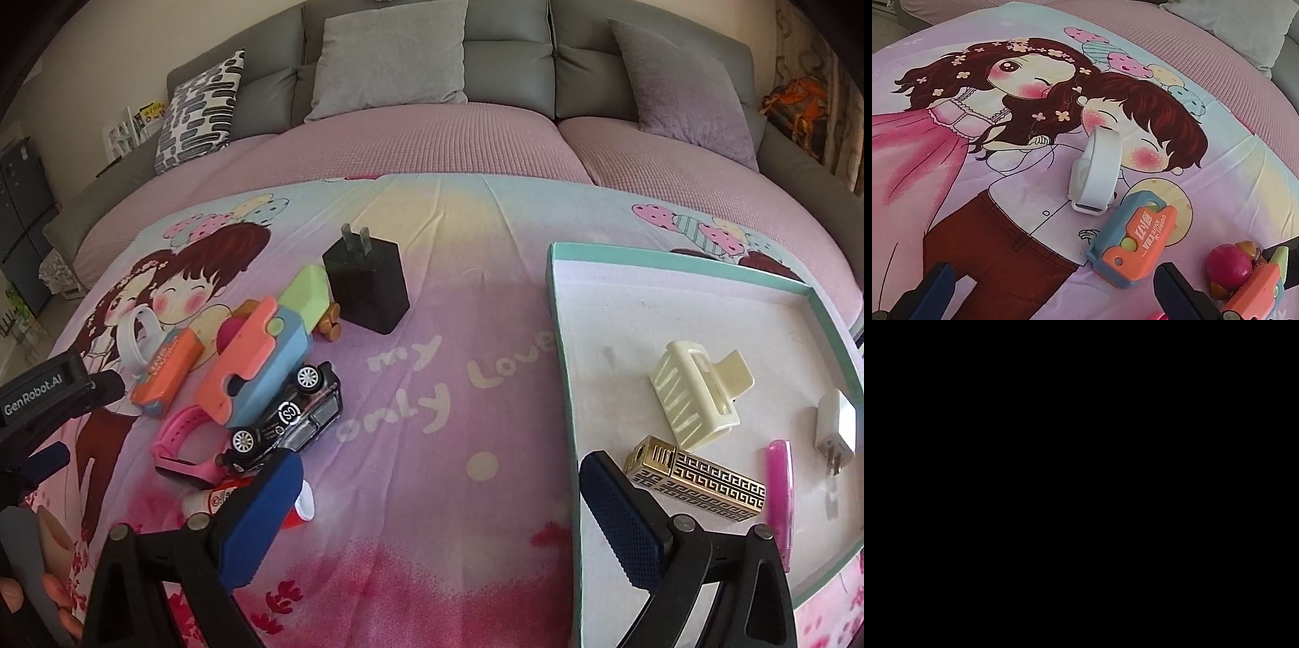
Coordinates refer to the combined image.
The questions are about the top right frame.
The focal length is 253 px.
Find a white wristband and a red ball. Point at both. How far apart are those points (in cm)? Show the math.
White wristband: at (1095, 170), depth ≈ 15.1 cm
Red ball: at (1229, 265), depth ≈ 14.1 cm
Difference across the image ≈ 11.7 cm
Depth difference = 15.1 - 14.1 = 1.0 cm
Straight-line distance = √(difference across the image² + depth difference²) = √(11.7² + 1.0²) = 11.7 cm
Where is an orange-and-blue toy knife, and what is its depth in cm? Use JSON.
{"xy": [1131, 241], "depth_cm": 15.0}
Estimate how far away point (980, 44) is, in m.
0.251
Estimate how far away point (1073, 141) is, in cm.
20.5
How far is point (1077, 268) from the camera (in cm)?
15.3
